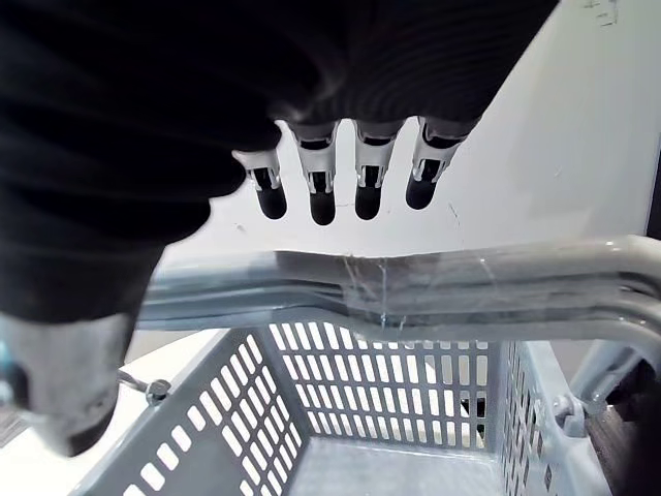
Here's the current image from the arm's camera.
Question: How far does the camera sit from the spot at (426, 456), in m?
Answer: 0.355 m

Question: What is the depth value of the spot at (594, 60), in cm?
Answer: 37.6 cm

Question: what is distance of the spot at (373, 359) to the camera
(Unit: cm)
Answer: 32.8 cm

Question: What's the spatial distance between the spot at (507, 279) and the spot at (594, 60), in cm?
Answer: 45.8 cm

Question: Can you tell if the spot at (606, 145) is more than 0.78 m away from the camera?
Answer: No

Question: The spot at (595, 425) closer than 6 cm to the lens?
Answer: No

